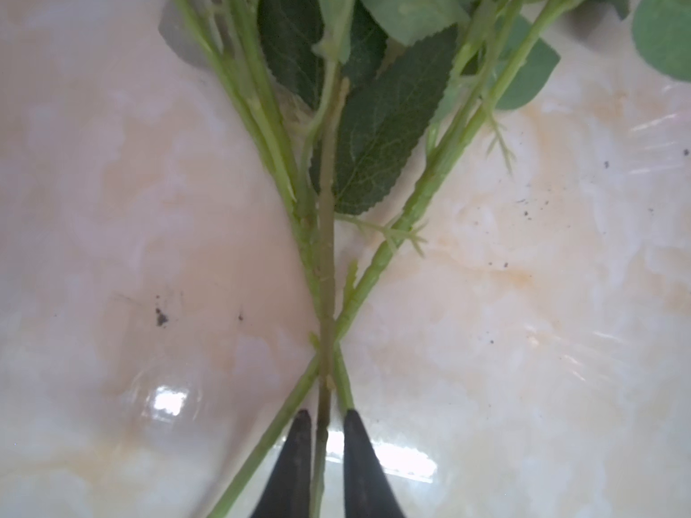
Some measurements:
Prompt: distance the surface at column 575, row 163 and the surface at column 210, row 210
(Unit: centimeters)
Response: 13.8cm

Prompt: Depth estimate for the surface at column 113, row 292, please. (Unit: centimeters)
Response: 9.1cm

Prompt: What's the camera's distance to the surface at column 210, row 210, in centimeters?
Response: 9.6cm

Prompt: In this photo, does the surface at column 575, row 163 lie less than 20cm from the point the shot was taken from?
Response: yes

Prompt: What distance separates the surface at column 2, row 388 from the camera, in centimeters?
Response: 8.6cm

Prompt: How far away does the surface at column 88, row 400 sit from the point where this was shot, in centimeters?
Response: 9.2cm

